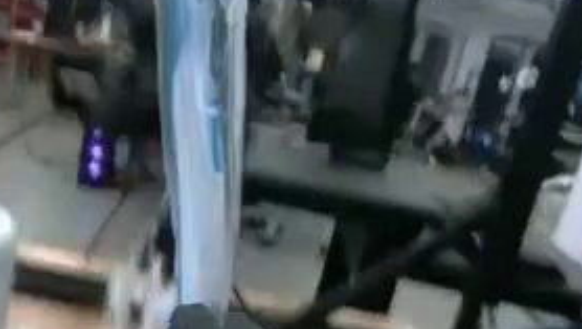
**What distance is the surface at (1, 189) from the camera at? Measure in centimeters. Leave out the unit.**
297.7

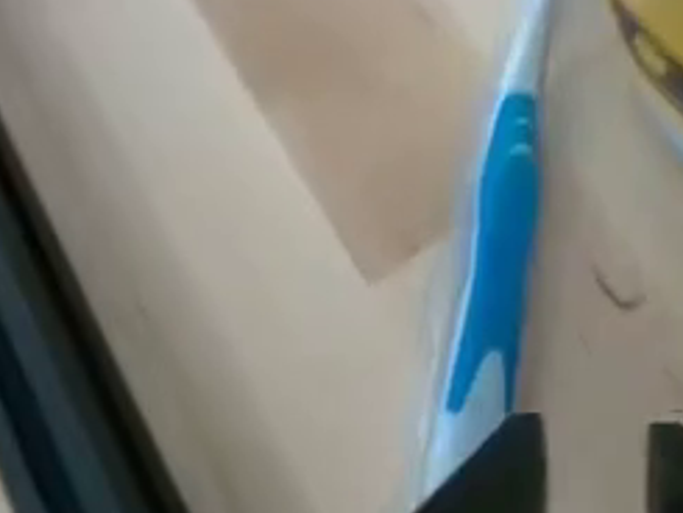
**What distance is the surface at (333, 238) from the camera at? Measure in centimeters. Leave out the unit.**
17.4

